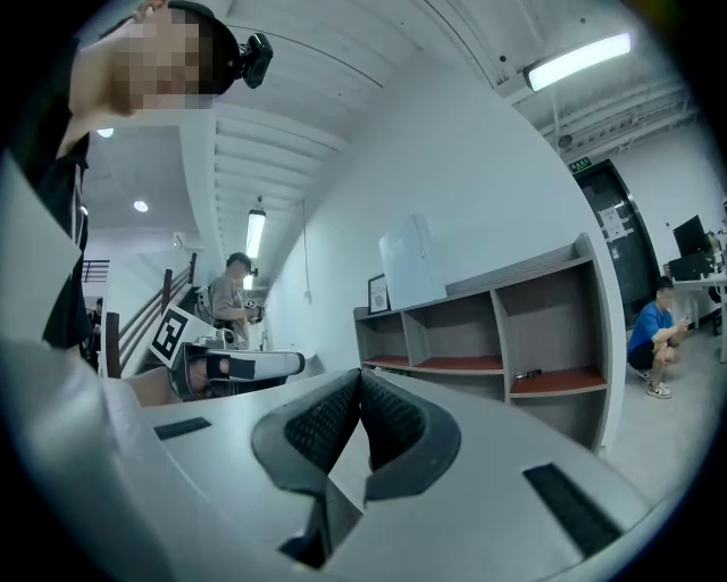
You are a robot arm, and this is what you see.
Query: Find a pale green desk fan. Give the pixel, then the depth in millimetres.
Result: This photo doesn't show any pale green desk fan.
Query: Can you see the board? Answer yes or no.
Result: Yes.
